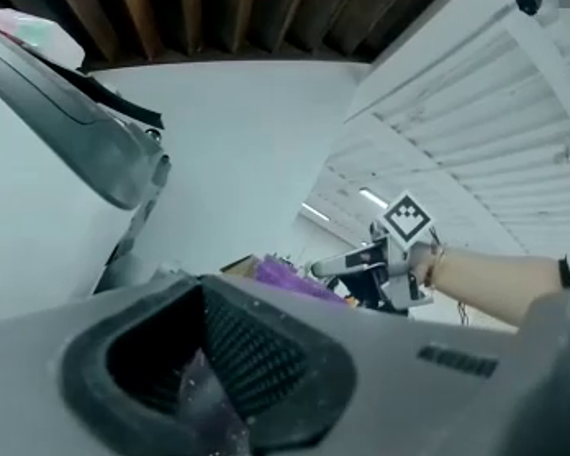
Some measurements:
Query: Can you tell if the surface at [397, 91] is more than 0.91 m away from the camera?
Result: Yes.
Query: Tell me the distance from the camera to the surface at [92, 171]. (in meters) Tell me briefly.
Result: Around 0.23 m.
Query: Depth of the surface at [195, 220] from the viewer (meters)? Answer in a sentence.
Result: It's about 1.41 m away.
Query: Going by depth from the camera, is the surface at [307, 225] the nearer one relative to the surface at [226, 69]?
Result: No.
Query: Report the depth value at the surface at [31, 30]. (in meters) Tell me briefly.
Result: 0.17 m.
